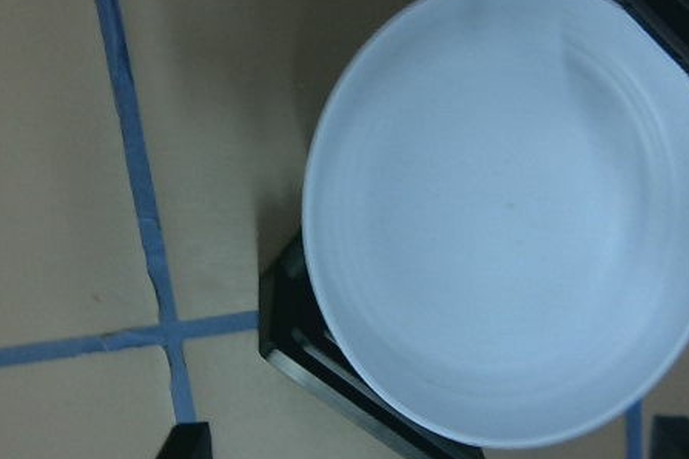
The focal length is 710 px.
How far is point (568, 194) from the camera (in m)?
0.342
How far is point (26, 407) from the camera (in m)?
0.348
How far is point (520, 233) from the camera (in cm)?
34.0
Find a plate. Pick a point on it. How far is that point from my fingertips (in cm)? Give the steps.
Where the fingertips would meet: pixel (424, 437), depth: about 16.0 cm
Plate: pixel (514, 182), depth: about 33.5 cm
Ahead = object depth - fingertip depth = 33.5 - 16.0 = 17.5 cm
Right of the fingertips: about 5.5 cm
Down from the fingertips: about -5.7 cm
Distance = sqrt(ahead^2 + right^2 + down^2) = sqrt(17.5^2 + 5.5^2 + (-5.7)^2) = 19.2 cm
